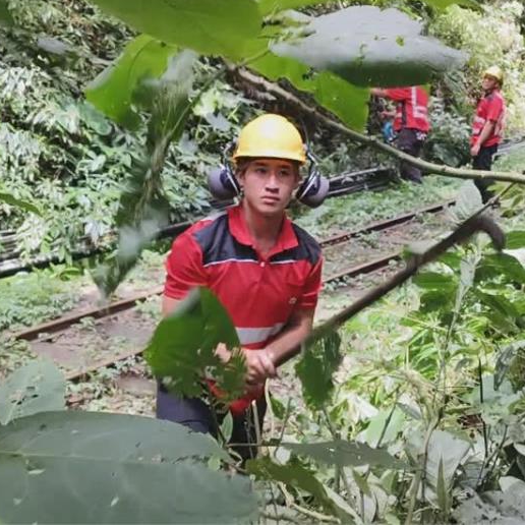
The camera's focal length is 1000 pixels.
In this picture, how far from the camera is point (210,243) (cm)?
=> 286 centimeters.
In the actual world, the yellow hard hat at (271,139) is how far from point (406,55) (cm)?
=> 155 centimeters.
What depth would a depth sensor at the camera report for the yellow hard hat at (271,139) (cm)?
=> 269 centimeters.
